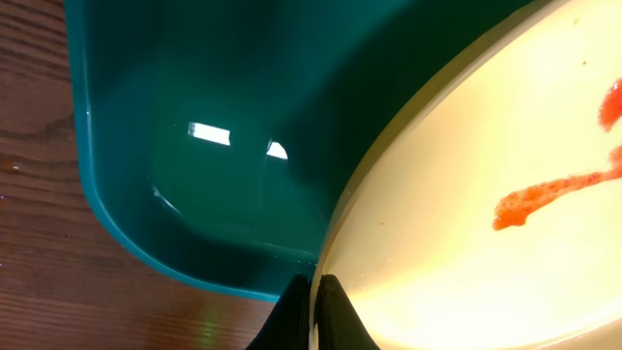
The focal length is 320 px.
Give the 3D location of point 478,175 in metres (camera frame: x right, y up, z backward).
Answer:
(0.050, 0.000, -0.094)

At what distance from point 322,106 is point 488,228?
6.8 cm

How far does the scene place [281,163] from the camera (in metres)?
0.109

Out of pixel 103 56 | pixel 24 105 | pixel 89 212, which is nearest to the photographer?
pixel 103 56

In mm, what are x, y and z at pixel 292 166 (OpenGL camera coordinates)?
(-6, 3, -111)

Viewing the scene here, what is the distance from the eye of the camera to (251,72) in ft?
0.296

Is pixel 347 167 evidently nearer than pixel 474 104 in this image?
No

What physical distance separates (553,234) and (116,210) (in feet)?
0.475

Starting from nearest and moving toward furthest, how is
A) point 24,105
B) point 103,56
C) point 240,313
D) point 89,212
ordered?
point 103,56 < point 24,105 < point 89,212 < point 240,313

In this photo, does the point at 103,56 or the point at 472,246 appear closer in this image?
the point at 103,56

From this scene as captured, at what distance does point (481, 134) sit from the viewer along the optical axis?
0.087m

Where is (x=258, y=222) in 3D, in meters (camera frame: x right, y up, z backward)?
(-0.020, -0.018, -0.125)

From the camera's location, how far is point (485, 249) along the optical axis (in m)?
0.110

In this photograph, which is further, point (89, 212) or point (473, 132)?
point (89, 212)

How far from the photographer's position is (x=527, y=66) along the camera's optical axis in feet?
0.254

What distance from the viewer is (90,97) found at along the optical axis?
7.3 cm

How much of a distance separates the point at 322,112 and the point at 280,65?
0.063 feet

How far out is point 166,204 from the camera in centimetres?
11.5

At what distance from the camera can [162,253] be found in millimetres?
112

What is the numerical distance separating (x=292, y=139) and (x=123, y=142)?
0.049 meters

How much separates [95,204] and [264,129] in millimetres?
54

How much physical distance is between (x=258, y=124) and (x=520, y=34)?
0.072m

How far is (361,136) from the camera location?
105 mm
